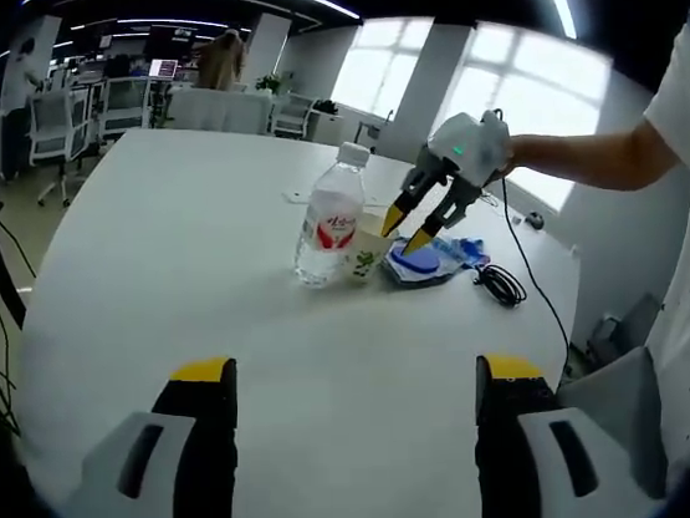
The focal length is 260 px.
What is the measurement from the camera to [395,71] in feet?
9.92

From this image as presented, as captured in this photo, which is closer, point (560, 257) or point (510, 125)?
point (560, 257)

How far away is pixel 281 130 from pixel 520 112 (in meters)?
2.82

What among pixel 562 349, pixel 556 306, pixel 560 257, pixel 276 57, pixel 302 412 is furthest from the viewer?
pixel 276 57

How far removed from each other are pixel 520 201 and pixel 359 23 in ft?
13.82

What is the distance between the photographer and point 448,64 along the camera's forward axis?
7.554ft

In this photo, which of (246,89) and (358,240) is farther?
(246,89)

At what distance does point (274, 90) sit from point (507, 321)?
12.044ft

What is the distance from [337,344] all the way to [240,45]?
2820mm

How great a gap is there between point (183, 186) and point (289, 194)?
22.6 centimetres

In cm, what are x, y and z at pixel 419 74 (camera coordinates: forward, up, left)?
(264.1, 235.4, -93.6)

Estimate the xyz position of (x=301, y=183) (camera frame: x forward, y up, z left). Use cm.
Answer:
(61.1, 18.1, 10.7)

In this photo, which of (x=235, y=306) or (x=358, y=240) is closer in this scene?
(x=235, y=306)

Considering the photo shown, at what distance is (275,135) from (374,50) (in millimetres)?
2253

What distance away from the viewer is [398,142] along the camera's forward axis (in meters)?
3.11

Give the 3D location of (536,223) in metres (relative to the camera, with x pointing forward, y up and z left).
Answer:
(1.398, 0.221, -1.277)

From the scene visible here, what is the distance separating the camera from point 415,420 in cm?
21.0

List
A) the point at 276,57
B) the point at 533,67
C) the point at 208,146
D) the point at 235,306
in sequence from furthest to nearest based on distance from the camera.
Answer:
the point at 276,57
the point at 533,67
the point at 208,146
the point at 235,306

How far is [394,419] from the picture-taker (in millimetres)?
207

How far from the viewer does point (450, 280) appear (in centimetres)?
45.4

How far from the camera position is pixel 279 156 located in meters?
0.76

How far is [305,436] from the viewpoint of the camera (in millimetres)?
173

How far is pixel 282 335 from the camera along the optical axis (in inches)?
9.92
